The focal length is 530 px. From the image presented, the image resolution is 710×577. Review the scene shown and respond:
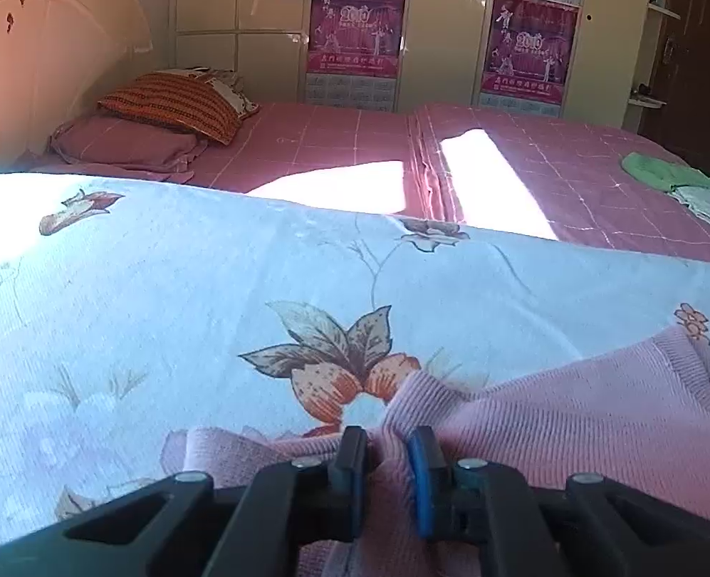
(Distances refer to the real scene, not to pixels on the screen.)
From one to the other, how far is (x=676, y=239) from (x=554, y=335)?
0.893 meters

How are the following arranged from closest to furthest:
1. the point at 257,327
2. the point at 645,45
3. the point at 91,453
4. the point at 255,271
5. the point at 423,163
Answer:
the point at 91,453 < the point at 257,327 < the point at 255,271 < the point at 423,163 < the point at 645,45

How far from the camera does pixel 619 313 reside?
224mm

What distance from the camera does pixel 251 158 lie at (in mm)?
1244

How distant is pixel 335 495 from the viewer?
0.100 meters

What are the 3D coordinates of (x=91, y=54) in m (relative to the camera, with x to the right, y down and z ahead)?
(-0.750, -0.666, 1.267)

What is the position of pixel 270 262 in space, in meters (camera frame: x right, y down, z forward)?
(-0.038, -0.012, 0.234)

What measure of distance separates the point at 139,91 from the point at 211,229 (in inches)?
50.30

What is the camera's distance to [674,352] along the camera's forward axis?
19.1 centimetres

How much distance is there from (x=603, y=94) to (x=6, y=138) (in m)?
2.274

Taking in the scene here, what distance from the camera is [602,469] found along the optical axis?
0.481 ft

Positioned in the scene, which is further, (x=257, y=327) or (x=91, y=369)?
(x=257, y=327)

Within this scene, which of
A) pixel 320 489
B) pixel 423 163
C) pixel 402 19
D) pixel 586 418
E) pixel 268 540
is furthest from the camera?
pixel 402 19

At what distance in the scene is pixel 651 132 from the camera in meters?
2.573

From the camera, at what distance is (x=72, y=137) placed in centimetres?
114.6

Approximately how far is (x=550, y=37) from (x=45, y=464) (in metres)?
2.357

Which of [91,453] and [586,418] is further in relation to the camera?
[586,418]

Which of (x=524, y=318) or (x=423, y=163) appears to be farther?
(x=423, y=163)

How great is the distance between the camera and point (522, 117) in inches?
65.78

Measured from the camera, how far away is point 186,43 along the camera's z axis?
1.980 meters

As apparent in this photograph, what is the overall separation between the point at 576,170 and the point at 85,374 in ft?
4.145

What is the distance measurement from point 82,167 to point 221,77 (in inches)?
41.18

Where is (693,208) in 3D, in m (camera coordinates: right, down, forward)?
(0.798, -0.202, 1.067)
